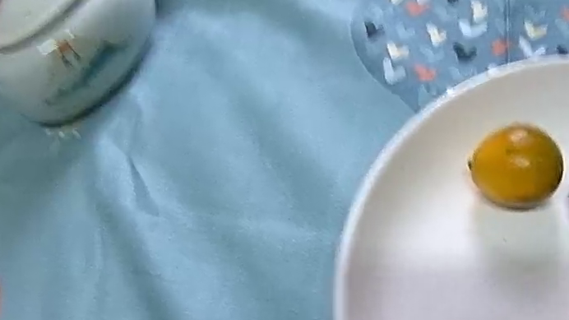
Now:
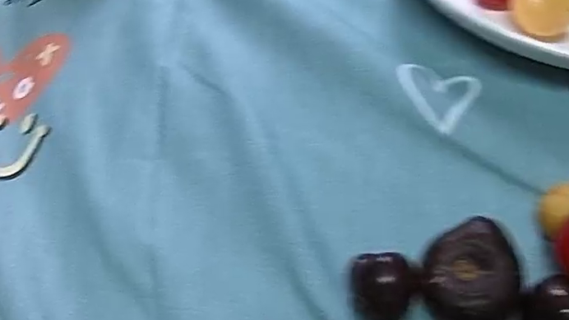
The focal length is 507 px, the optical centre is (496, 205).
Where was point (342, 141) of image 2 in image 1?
out of view
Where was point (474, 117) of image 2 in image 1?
out of view
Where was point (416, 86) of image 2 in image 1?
out of view
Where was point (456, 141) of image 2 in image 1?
out of view
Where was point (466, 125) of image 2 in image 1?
out of view
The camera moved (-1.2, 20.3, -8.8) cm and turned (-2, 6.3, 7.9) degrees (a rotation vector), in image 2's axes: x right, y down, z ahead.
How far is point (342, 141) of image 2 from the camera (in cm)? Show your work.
In image 1: out of view, so can't triangulate
Estimated depth ≈ 23.9 cm
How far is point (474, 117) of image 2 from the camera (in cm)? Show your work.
In image 1: out of view, so can't triangulate
Estimated depth ≈ 25.5 cm
